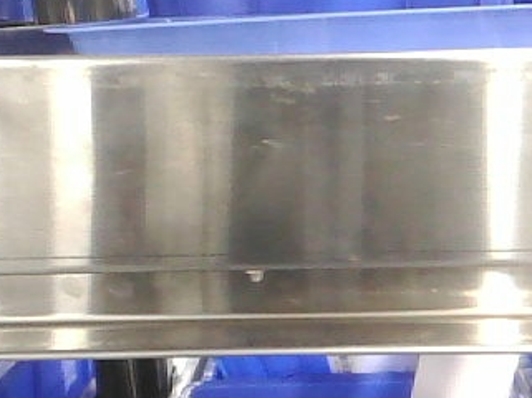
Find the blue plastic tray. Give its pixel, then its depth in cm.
(458, 29), 49.0 cm
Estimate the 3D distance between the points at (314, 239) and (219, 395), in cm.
65.0
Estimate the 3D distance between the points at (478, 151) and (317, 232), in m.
0.057
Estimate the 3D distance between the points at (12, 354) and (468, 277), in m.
0.161
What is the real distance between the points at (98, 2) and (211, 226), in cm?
88.3
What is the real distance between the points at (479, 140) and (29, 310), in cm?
17.5
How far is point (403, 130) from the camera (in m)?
0.254
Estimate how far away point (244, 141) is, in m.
0.255
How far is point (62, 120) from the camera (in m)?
0.253
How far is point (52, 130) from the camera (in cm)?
25.4
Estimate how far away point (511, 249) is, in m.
0.263
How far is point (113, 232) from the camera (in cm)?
26.2
